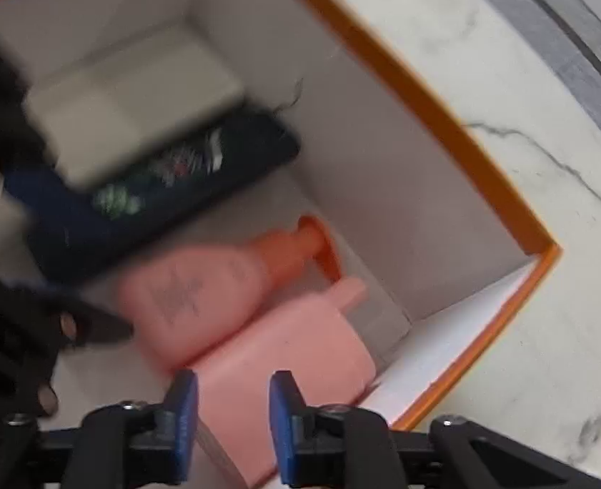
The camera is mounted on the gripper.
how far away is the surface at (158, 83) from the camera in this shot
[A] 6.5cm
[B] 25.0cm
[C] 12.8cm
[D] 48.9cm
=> B
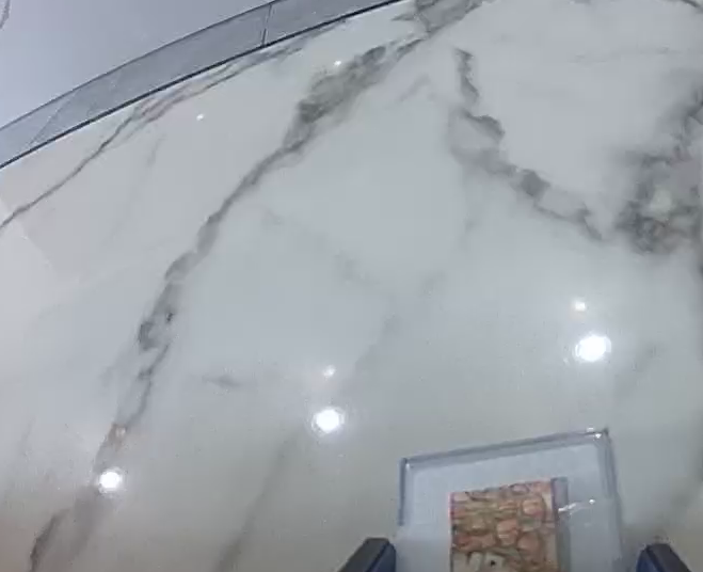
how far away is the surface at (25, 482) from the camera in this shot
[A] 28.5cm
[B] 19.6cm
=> A
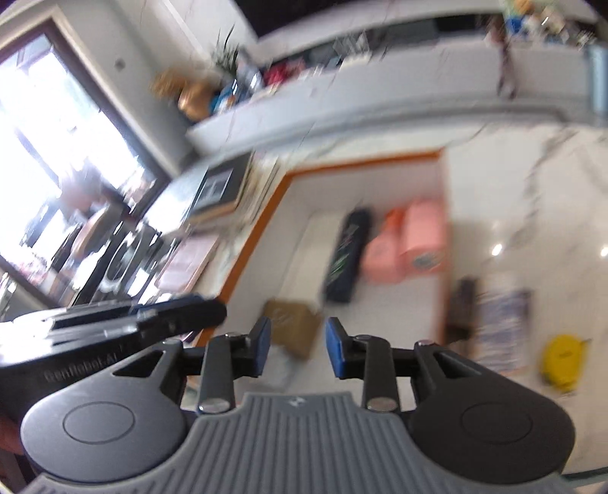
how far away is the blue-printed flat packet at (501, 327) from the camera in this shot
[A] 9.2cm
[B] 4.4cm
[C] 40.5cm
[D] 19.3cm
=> D
